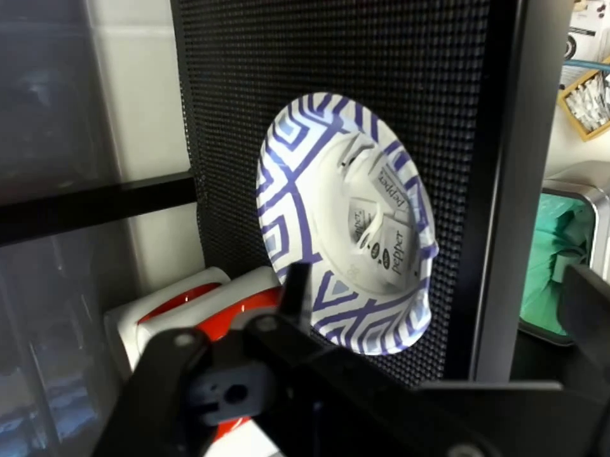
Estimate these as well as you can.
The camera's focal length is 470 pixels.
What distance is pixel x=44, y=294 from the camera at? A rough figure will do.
The camera is 17 in from pixel x=44, y=294.
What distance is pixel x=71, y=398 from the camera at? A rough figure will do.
The camera is 19 in from pixel x=71, y=398.
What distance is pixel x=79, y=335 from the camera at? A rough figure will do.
The camera is 18 in from pixel x=79, y=335.
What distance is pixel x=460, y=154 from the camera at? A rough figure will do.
The camera is 9 in from pixel x=460, y=154.
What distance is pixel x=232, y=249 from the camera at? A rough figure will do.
The camera is 18 in from pixel x=232, y=249.
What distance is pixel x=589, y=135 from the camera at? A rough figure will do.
The camera is 28 in from pixel x=589, y=135.
